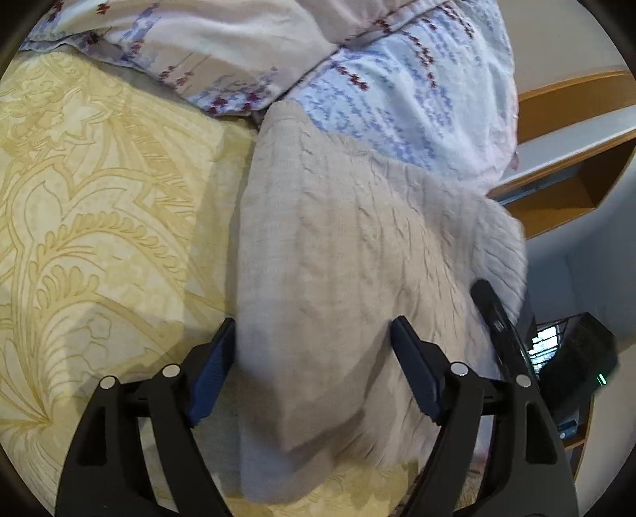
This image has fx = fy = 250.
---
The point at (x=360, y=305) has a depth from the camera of 4.5 inches.
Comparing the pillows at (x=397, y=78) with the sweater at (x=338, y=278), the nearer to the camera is the sweater.
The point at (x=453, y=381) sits 2.7 inches from the camera.
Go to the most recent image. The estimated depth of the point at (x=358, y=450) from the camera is 3.6 inches.
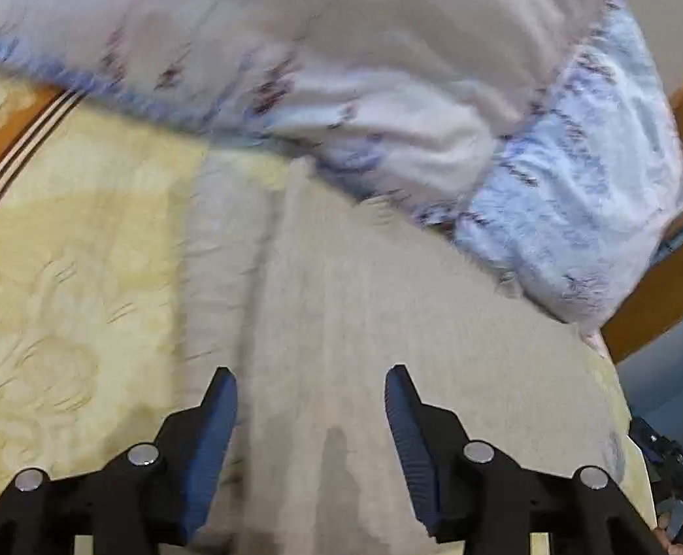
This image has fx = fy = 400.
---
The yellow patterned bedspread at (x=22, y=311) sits 4.6 inches from the camera.
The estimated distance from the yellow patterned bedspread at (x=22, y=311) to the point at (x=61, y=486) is 3.6 inches.
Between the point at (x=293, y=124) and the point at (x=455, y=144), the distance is 5.4 inches.
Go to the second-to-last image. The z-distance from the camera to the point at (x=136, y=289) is 3.4 inches.
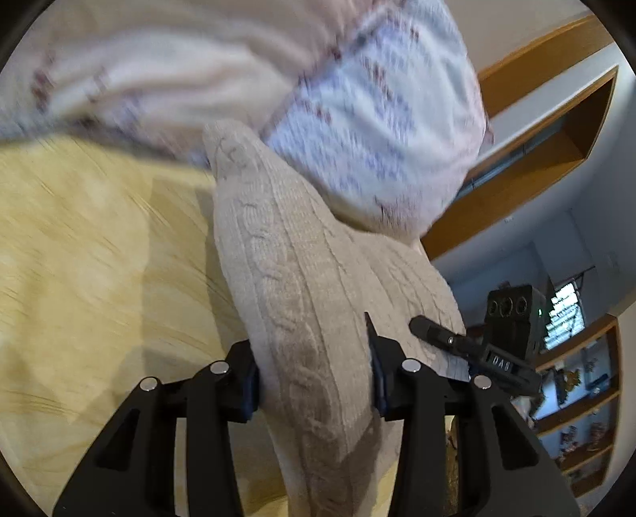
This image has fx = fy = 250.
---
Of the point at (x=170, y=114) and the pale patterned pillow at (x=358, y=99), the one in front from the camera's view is the point at (x=170, y=114).
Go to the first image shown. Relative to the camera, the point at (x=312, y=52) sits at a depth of 5.9 inches.
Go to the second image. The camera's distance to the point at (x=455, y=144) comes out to 12.2 inches.
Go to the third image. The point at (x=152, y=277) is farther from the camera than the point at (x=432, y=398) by 2.6 inches.
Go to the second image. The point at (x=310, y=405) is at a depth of 6.5 inches.
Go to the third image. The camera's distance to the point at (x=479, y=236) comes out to 59.9 inches.
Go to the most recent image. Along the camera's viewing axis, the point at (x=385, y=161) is 10.9 inches out.
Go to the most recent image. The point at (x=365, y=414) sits 3.2 inches from the camera.
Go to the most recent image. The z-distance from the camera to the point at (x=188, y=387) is 2.8 inches.
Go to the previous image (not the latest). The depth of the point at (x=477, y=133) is 12.6 inches.
